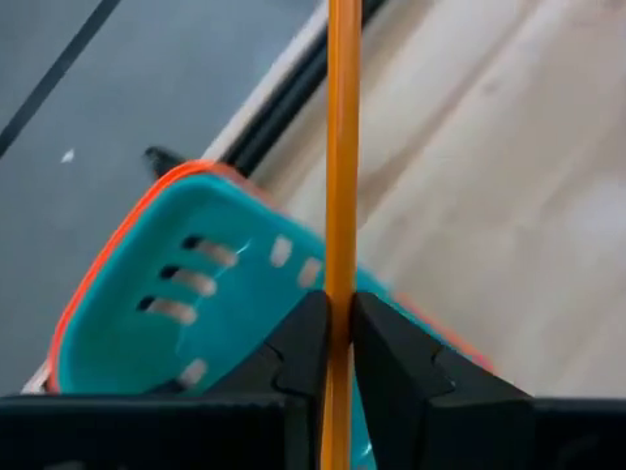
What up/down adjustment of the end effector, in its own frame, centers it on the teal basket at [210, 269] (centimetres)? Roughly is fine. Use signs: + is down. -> 8
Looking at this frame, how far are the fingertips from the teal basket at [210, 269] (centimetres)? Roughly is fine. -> 23
